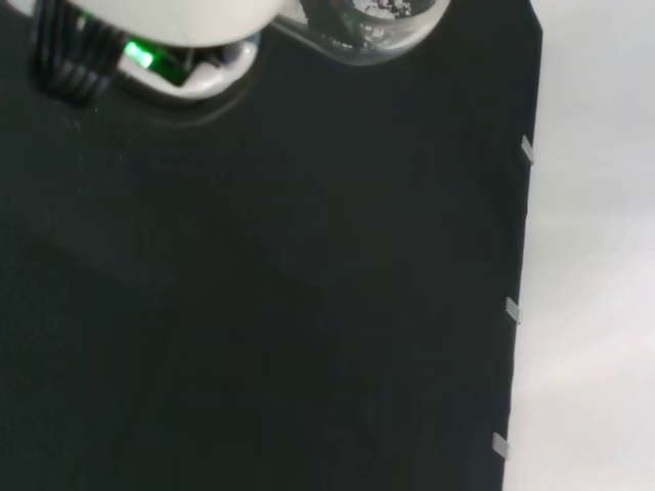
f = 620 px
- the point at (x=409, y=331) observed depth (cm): 57.5
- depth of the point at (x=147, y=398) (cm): 33.8
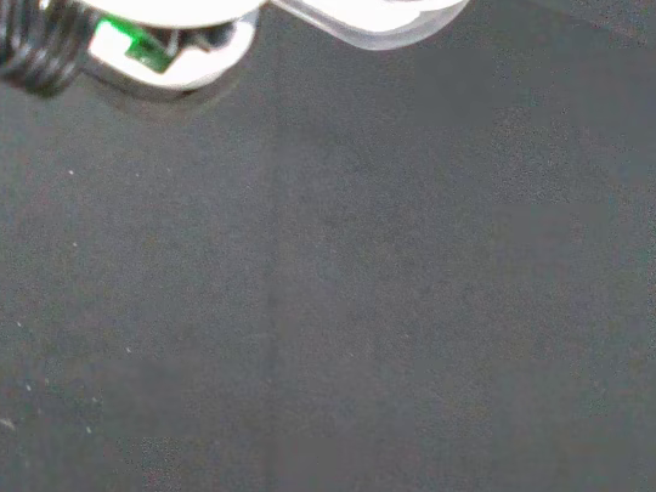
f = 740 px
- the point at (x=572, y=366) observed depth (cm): 39.2
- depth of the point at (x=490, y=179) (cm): 44.6
